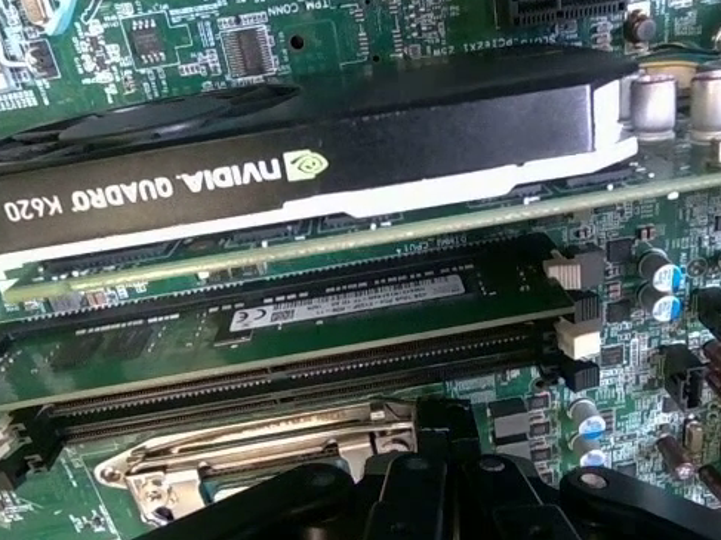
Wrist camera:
Q1. Ranking the motherboard seen at [370, 31] and the black graphics card seen at [296, 166] by distance from the camera, which comes out farther?
A1. Given the motherboard seen at [370, 31] and the black graphics card seen at [296, 166], the farther one from the lens is the motherboard.

Q2. Checking: how far is the spot at [262, 150] from my camera right now in millimeters?
A2. The spot at [262, 150] has a depth from the camera of 65 mm.

Q3. Can you estimate how far the black graphics card seen at [296, 166] is from the spot at [42, 49] in millimeters?
A3. Measured point to point, the spot at [42, 49] and the black graphics card seen at [296, 166] are 90 mm apart.

